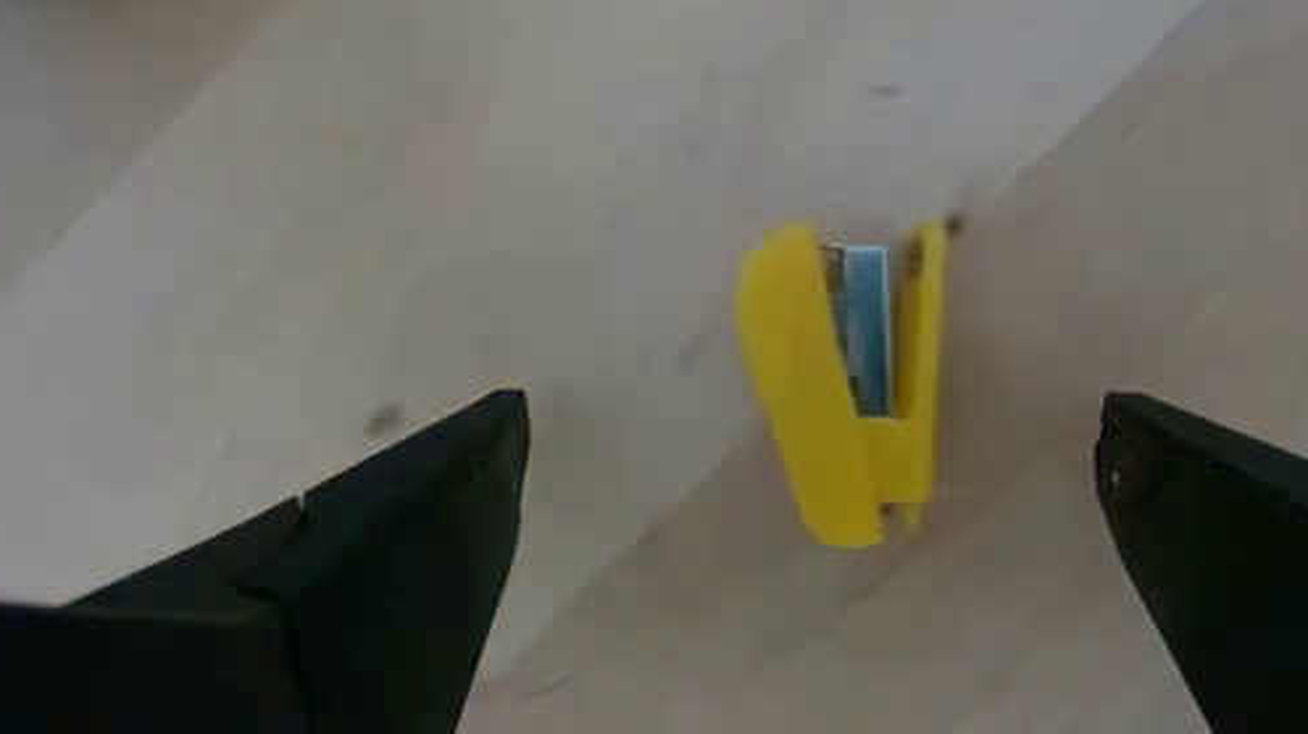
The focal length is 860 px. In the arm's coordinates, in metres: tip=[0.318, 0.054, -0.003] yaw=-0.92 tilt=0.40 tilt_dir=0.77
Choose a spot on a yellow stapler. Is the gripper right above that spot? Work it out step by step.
Yellow stapler: at (832, 390)
Where the gripper would land: (806, 417)
Error right in the image ~ 0.002 m
Error up in the image ~ 0.005 m
Image right, in the arm's axes = (cos(yaw), sin(yaw)) = (cos(-0.92), sin(-0.92)) = (0.606, -0.796)
Image up, in the arm's axes = (-sin(yaw), cos(yaw)) = (0.796, 0.606)
Move = error right * image right + error up * image up = 0.002 * (0.606, -0.796) + 0.005 * (0.796, 0.606) = (0.005, 0.001) m
Goal = tip + move = (0.318, 0.054) + (0.005, 0.001) = (0.323, 0.055) m
Length of the move = sqrt(0.005**2 + 0.001**2) = 0.005 m
Lined up (within 0.02 m)? 0.005 < 0.02, so yes
